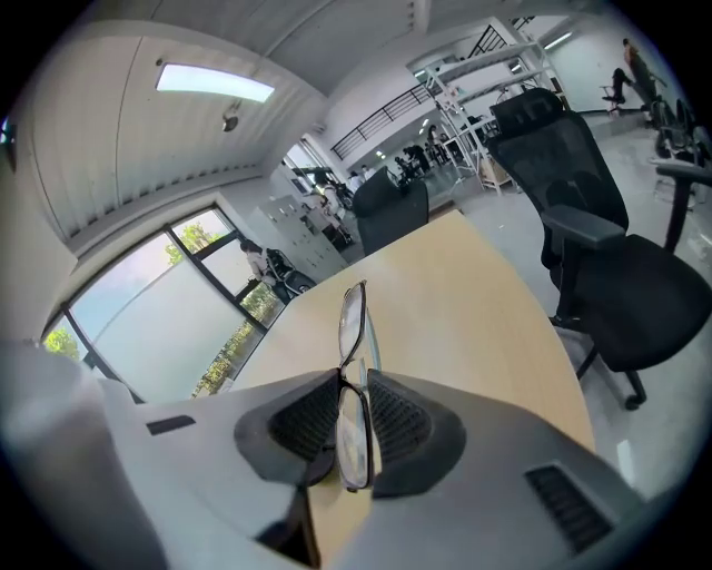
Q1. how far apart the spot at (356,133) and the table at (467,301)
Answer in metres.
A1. 5.847 metres

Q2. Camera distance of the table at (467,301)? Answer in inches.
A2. 9.8 inches

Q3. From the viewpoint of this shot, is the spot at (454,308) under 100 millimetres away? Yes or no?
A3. No

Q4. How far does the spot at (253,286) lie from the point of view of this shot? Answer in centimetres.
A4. 241.2 centimetres

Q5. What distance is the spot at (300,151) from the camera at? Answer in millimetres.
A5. 4351 millimetres

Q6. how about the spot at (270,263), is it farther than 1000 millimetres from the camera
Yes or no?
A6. Yes

